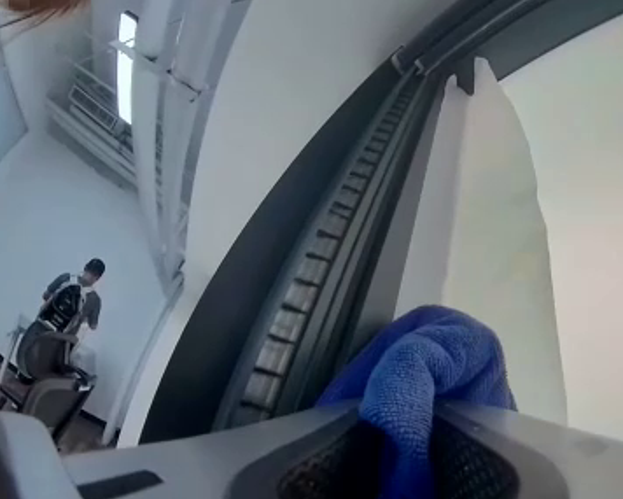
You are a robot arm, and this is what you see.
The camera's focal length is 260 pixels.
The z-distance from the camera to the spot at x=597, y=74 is 10 centimetres.
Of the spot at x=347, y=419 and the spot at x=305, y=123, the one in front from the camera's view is the spot at x=347, y=419.
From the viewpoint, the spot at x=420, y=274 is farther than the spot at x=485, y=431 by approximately 8 centimetres.
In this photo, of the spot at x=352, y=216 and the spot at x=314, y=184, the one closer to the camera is the spot at x=352, y=216.
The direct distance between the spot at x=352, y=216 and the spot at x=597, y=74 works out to 22 centimetres.
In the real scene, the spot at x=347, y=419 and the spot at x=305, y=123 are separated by 56 centimetres, point to point.
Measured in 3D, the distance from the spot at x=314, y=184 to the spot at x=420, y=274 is 9 centimetres.
